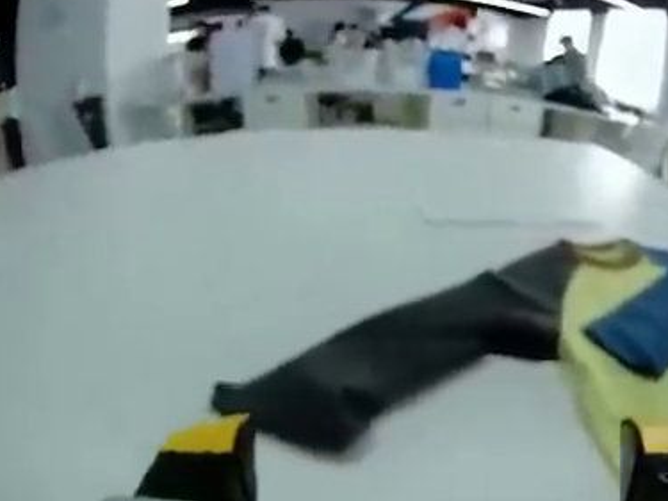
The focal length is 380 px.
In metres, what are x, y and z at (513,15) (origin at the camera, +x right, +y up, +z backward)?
(2.840, 4.221, -5.180)

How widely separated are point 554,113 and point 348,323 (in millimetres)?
3207

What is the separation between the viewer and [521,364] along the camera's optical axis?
0.267 meters

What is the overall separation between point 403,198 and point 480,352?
1.088 feet

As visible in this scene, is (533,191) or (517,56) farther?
(517,56)

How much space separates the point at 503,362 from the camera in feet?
0.886

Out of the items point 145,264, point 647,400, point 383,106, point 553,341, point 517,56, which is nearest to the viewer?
point 647,400

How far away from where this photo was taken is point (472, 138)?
3.170ft

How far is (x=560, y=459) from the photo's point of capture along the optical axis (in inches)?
7.33

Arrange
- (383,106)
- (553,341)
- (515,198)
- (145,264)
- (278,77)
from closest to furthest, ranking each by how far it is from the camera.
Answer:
1. (553,341)
2. (145,264)
3. (515,198)
4. (278,77)
5. (383,106)

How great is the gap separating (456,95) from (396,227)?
1997 mm

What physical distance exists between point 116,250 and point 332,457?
0.415 meters

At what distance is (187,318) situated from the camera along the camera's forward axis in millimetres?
343

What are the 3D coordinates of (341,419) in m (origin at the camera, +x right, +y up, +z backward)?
(0.000, -0.110, -0.233)

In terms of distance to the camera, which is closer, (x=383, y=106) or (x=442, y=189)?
(x=442, y=189)

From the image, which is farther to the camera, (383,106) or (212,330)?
(383,106)

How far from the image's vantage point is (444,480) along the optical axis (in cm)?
19.1

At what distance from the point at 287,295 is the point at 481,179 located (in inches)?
18.13

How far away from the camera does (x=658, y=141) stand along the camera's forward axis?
180.1 cm

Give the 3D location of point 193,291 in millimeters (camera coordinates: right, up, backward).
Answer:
(-151, -41, -380)

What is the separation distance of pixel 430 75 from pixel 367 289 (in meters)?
2.298

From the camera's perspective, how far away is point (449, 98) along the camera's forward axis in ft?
7.009

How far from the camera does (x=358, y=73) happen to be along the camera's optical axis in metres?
2.153
